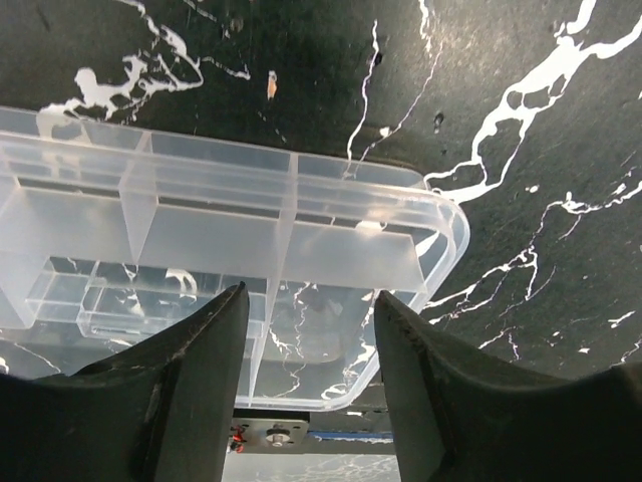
The range from the camera to pixel <59, 102> is 4 inches.
Comparing pixel <76, 205> and pixel <345, 372>, the more distant object is pixel <345, 372>.
In the comparison between pixel <317, 376> and pixel <73, 301>, the closer to the camera is pixel <73, 301>.
Pixel <345, 372> and pixel <76, 205> are 7 inches apart.
